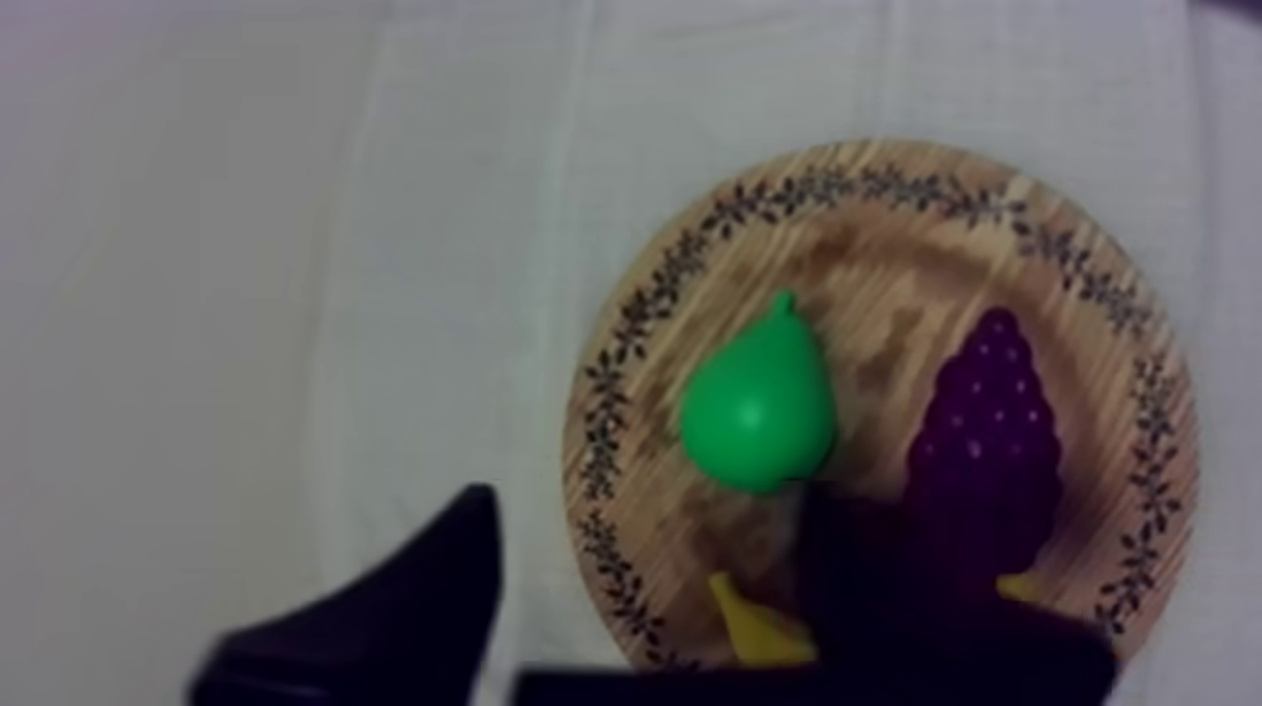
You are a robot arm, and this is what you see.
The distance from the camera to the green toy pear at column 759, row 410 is 30.3 centimeters.
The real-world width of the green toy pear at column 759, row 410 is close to 7.3 centimeters.
